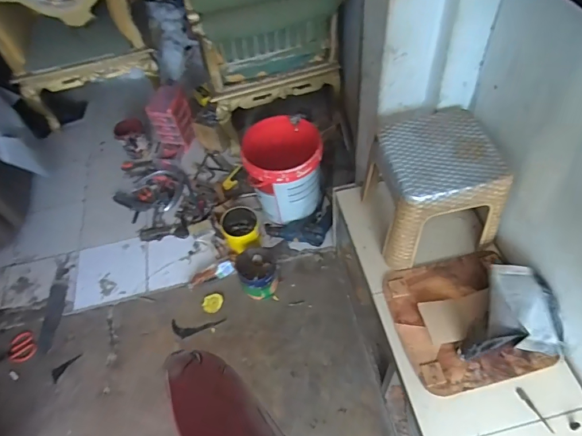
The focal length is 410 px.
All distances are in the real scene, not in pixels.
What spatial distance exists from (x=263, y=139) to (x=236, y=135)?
1.745 feet

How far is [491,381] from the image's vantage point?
0.942m

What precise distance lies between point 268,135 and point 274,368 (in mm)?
839

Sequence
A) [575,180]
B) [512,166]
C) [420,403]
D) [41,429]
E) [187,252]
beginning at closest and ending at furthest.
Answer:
[575,180], [420,403], [512,166], [41,429], [187,252]

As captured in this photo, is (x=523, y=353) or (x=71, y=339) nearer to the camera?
(x=523, y=353)

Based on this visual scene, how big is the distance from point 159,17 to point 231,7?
3.862ft

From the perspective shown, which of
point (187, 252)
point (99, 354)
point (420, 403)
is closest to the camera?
point (420, 403)

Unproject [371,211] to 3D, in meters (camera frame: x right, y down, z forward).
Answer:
(0.255, -0.019, 1.283)

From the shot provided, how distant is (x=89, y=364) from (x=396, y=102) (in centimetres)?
136.0

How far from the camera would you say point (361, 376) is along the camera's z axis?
53.96 inches

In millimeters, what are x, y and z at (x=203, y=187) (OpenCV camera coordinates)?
(-407, -143, 1919)

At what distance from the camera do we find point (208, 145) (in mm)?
2012

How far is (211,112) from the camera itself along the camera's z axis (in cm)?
201.0

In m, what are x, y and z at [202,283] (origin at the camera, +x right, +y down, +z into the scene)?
(-0.346, 0.259, 1.612)

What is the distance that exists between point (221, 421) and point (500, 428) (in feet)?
2.249

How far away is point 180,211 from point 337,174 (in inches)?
29.29

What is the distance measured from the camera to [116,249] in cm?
173.7

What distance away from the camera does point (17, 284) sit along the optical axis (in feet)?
5.641

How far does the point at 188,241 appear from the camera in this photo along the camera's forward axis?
68.20 inches

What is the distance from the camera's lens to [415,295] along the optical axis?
1084mm

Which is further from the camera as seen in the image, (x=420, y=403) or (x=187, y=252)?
(x=187, y=252)

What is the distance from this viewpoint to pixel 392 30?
0.995 meters

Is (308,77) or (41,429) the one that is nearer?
(41,429)
